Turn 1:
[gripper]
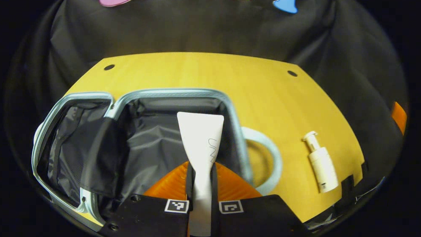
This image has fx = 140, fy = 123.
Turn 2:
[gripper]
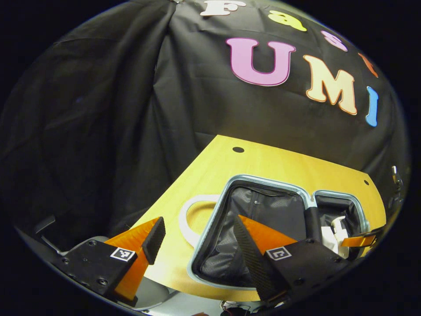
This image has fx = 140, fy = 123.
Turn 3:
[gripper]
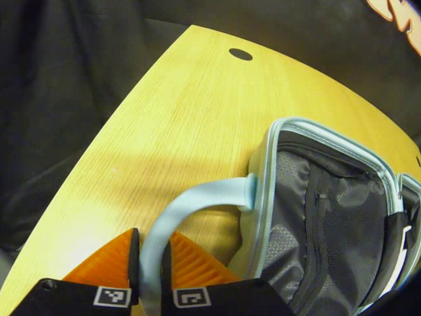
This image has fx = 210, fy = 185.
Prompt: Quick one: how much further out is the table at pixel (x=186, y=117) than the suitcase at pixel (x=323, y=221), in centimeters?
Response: Just about 5.8cm.

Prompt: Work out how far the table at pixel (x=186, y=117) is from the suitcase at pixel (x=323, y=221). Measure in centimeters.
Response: About 20.5cm.

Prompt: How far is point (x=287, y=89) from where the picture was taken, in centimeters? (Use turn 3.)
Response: Close to 37.1cm.

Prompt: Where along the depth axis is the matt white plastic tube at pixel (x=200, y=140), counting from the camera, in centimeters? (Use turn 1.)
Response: Estimated at 13.7cm.

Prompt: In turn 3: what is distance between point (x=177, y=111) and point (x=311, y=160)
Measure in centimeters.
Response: Around 17.1cm.

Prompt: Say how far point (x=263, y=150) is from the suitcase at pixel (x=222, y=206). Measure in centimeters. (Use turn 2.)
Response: roughly 45.6cm

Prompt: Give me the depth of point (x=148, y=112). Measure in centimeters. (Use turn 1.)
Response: Estimated at 26.1cm.

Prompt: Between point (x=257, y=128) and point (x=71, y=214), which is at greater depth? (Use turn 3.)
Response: Point (x=257, y=128) is more distant.

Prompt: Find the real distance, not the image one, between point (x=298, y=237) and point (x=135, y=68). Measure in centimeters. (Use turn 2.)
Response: Best guess: 87.8cm.

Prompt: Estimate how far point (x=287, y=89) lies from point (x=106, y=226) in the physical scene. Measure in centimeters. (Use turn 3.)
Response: Close to 39.0cm.

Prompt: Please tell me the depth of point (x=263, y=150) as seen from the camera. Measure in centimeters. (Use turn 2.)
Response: 63.5cm or so.

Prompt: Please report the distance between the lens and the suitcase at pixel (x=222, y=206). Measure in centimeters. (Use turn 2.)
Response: I'd estimate 27.1cm.

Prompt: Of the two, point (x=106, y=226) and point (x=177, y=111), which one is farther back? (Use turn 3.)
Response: Point (x=177, y=111) sits farther back.

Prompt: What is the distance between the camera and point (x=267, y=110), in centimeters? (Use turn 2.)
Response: It's about 59.3cm away.

